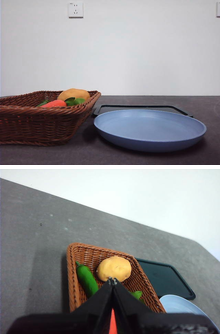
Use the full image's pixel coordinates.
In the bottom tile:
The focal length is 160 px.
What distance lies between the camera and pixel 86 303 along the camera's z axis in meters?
0.09

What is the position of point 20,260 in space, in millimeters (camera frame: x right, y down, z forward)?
(-200, 19, 341)

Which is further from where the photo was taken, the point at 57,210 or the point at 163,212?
the point at 163,212

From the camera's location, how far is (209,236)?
3.878 feet

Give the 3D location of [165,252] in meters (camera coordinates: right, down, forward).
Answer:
(0.248, 0.003, 0.738)

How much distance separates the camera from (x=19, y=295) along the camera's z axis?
0.28 metres

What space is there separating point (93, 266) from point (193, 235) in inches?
37.85

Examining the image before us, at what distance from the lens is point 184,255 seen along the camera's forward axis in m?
0.81

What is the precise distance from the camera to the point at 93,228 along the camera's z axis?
0.62m

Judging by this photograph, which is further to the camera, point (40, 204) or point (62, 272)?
point (40, 204)

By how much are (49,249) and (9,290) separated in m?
0.15

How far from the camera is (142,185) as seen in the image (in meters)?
0.77

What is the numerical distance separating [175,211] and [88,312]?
0.97 metres

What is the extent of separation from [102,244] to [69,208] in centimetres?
24.3

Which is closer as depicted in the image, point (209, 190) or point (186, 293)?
point (186, 293)

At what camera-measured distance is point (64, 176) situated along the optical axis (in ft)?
2.15

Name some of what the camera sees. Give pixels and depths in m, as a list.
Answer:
- green pepper (86,279): 0.328 m

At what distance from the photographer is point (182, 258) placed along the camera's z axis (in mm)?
773
